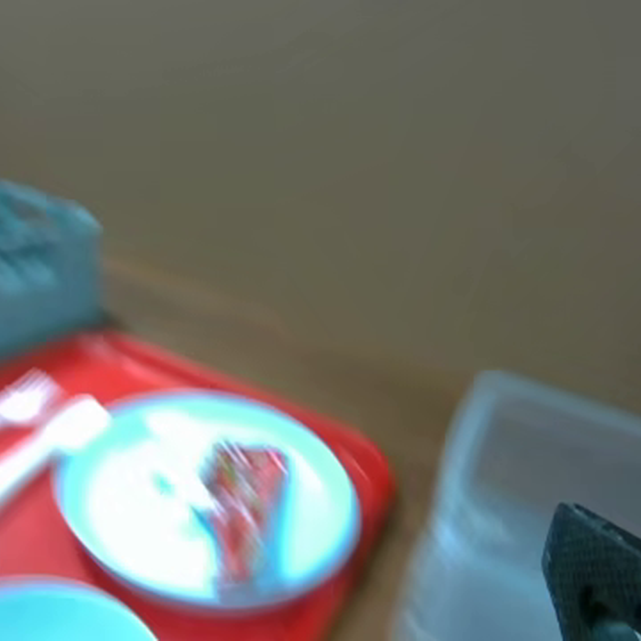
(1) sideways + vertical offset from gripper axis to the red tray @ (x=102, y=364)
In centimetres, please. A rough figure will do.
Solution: The in-plane displacement from the gripper axis to the red tray @ (x=102, y=364) amounts to 15 centimetres to the left and 18 centimetres down.
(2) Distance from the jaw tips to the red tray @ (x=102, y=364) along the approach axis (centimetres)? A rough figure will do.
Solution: Roughly 37 centimetres ahead of the tips.
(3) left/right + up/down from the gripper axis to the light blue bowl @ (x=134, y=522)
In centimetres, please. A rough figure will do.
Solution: The in-plane displacement from the gripper axis to the light blue bowl @ (x=134, y=522) amounts to 8 centimetres to the left and 18 centimetres down.
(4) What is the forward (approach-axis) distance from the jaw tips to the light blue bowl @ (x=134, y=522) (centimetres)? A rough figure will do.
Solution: 19 centimetres in the pointing direction.
